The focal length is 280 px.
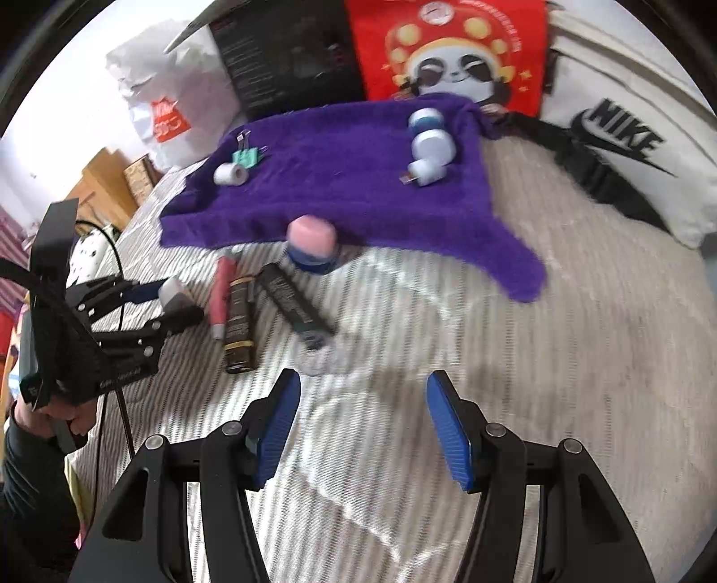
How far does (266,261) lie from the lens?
0.728 feet

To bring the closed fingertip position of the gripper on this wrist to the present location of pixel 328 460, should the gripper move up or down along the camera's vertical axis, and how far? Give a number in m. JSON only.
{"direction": "down", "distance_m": 0.053}

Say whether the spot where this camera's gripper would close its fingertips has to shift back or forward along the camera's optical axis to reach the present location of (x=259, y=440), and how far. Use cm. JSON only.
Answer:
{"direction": "back", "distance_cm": 6.1}

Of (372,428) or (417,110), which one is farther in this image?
(417,110)

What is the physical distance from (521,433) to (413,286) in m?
0.118

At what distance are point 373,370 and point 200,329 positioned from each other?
0.150 m

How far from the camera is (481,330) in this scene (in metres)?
0.160

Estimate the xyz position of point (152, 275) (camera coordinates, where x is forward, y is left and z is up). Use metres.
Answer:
(0.259, 0.256, 0.036)

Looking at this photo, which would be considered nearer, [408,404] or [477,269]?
[408,404]

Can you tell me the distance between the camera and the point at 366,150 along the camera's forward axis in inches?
10.63

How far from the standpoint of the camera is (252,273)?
0.219m

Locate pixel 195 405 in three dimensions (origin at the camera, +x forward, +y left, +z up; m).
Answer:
(0.169, 0.127, -0.076)

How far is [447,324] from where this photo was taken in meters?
0.168

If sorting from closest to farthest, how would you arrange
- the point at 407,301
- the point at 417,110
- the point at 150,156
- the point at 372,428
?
the point at 372,428 < the point at 407,301 < the point at 417,110 < the point at 150,156

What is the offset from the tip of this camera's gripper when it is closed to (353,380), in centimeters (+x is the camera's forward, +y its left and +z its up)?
(3.3, 0.8, -0.9)

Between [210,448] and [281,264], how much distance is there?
0.173 m

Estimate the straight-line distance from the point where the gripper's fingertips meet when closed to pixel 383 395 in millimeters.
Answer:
32

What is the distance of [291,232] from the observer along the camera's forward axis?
0.615 ft

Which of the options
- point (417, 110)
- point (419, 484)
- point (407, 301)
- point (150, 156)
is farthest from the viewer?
point (150, 156)

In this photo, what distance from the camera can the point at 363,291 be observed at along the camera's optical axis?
190 mm

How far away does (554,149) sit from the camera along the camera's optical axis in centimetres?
23.3

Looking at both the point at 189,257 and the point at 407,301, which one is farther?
the point at 189,257

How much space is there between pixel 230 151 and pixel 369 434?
38.6 cm

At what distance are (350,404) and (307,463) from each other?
1.77 inches

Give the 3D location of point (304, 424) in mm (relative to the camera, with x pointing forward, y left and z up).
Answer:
(153, 37, -72)

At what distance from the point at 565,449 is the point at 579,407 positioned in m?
0.096

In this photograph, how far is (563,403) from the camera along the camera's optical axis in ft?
0.417
